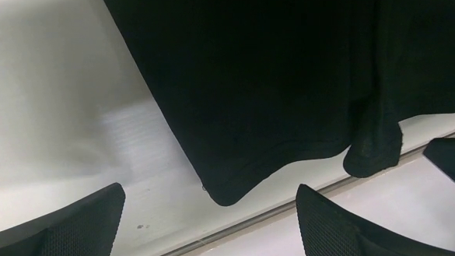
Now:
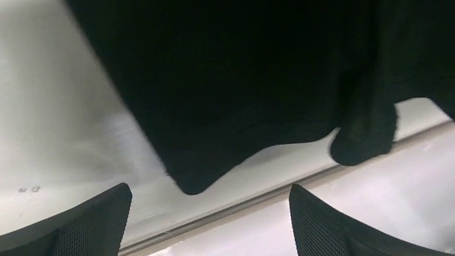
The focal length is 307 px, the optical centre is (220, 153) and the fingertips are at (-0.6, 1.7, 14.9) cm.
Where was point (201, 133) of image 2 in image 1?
[233, 152]
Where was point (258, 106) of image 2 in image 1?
[282, 129]
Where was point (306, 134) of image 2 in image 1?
[323, 150]
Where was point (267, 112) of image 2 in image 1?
[290, 134]
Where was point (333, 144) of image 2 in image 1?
[345, 159]
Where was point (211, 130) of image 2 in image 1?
[242, 150]
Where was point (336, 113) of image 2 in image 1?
[348, 133]
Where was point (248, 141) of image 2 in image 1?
[274, 158]
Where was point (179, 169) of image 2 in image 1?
[214, 184]
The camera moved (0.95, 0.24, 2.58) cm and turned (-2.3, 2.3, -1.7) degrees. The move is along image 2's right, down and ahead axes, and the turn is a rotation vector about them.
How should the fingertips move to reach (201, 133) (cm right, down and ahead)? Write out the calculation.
In image 1: (233, 152)
Lens distortion: small
Corrected for the turn = (233, 152) rotated by (2.3, -2.3, 1.7) degrees = (221, 140)
Disparity in x = 221 - 201 = 20 px
Pixels from centre = 221 - 220 = 1 px
Depth = (focal length × move right - pixels from centre × move ahead) / disparity = (307 × 0.95 - 1 × 2.58) / 20 = (291.65 - 2.58) / 20 = 289.07 / 20 = 14.5 cm
Right of the camera = (x - centre x) × depth / focal length = (201 - 220) × 14.5 / 307 = -0.9 cm
Down from the camera = (y - centre y) × depth / focal length = (133 - 153) × 14.5 / 307 = -0.9 cm
From the fingertips = (right, down, depth) - fingertips = (-0.9, -0.9, 14.5) - (-0.6, 1.7, 14.9) = (-0.3, -2.6, -0.4) cm
Between the fingers? no
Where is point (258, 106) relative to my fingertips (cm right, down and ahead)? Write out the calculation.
In image 1: (282, 129)
Lens distortion: small
Corrected for the turn = (282, 129) rotated by (2.3, -2.3, 1.7) degrees = (270, 118)
Disparity in x = 270 - 258 = 12 px
Pixels from centre = 270 - 220 = 50 px
Depth = (focal length × move right - pixels from centre × move ahead) / disparity = (307 × 0.95 - 50 × 2.58) / 12 = (291.65 - 129) / 12 = 162.65 / 12 = 13.6 cm
Right of the camera = (x - centre x) × depth / focal length = (258 - 220) × 13.6 / 307 = 1.7 cm
Down from the camera = (y - centre y) × depth / focal length = (106 - 153) × 13.6 / 307 = -2.1 cm
From the fingertips = (right, down, depth) - fingertips = (1.7, -2.1, 13.6) - (-0.6, 1.7, 14.9) = (2.3, -3.8, -1.3) cm
Between the fingers? no
